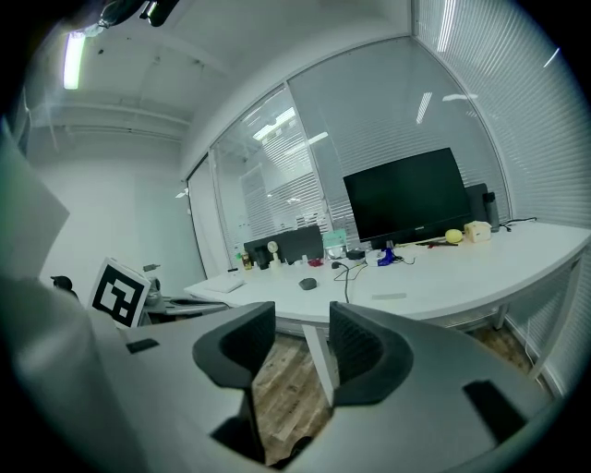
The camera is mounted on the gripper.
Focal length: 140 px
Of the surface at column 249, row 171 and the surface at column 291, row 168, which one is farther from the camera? The surface at column 249, row 171.
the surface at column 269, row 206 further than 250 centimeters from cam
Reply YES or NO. NO.
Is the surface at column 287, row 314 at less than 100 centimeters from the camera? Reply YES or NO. YES.
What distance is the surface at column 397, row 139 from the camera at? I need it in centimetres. 65.1 centimeters.
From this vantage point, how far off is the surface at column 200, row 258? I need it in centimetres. 198.3 centimeters.
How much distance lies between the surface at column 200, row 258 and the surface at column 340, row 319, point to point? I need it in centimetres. 250.0 centimeters.
